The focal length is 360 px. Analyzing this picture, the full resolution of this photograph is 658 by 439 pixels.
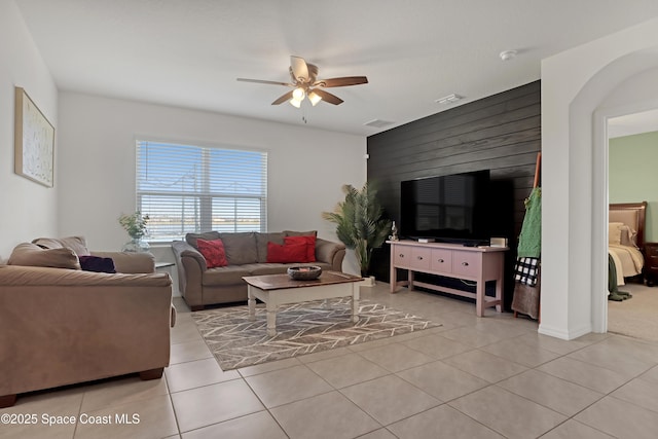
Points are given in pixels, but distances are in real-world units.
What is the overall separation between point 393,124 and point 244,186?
8.48 ft

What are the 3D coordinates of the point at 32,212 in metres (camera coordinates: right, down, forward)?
(-2.67, -0.06, 3.21)

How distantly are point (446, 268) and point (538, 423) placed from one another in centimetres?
260

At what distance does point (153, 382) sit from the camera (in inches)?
92.7

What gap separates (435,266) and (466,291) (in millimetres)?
598

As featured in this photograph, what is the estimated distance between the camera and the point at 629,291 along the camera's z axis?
5312mm

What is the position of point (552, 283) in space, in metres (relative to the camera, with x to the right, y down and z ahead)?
(2.09, 0.60, 3.33)

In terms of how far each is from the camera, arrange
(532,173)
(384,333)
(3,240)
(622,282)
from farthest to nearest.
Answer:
(622,282), (532,173), (384,333), (3,240)

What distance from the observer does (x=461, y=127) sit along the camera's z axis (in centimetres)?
480

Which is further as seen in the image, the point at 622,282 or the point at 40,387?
the point at 622,282

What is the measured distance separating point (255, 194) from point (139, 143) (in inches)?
68.3

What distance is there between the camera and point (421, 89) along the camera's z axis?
422cm

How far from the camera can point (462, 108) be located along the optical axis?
187 inches

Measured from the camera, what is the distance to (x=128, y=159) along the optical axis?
186 inches

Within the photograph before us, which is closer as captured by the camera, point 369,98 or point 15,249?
point 15,249

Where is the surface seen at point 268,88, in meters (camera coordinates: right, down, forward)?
(-0.71, -1.54, 4.20)

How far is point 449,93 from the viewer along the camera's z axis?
432 cm

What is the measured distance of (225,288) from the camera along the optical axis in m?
4.29

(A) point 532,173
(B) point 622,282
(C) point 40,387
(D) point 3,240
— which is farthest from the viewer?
(B) point 622,282

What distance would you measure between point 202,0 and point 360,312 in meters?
3.30

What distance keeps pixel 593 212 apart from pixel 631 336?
46.8 inches

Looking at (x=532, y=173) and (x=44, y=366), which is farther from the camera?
(x=532, y=173)

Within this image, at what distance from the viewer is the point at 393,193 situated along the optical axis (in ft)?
19.8
